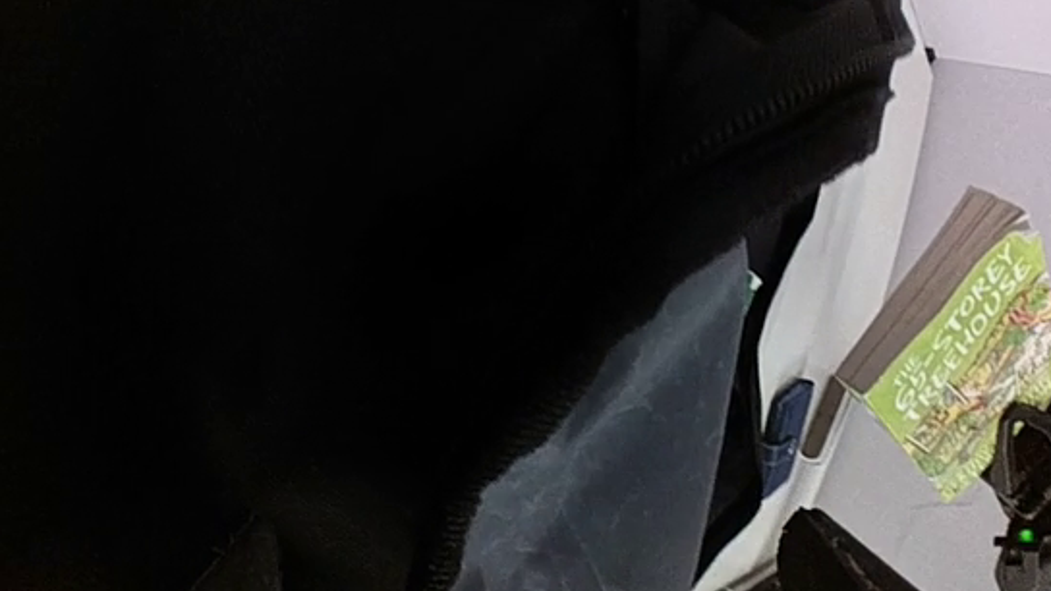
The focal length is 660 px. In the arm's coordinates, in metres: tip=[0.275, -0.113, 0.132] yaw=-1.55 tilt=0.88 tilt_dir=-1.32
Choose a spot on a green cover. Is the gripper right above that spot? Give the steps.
Green cover: at (990, 352)
Spot straight below the gripper: (203, 316)
Offset right in the image ≈ 0.312 m
Offset up in the image ≈ -0.082 m
Image right, in the arm's axes = (cos(yaw), sin(yaw)) = (cos(-1.55), sin(-1.55)) = (0.021, -1.000)
Image up, in the arm's axes = (-sin(yaw), cos(yaw)) = (1.000, 0.021)
Move = offset right * image right + offset up * image up = 0.312 * (0.021, -1.000) + (-0.082) * (1.000, 0.021) = (-0.075, -0.314) m
Goal = tip + move = (0.275, -0.113) + (-0.075, -0.314) = (0.200, -0.427) m
Length of the move = sqrt((-0.075)^2 + (-0.314)^2) = 0.323 m
Lined up (within 0.02 m)? 0.323 >= 0.02, so no
